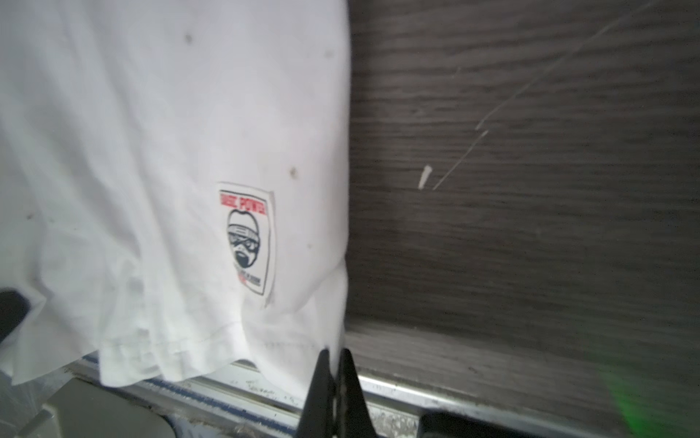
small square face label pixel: [248, 243]
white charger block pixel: white charger block not found
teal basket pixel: not in the image
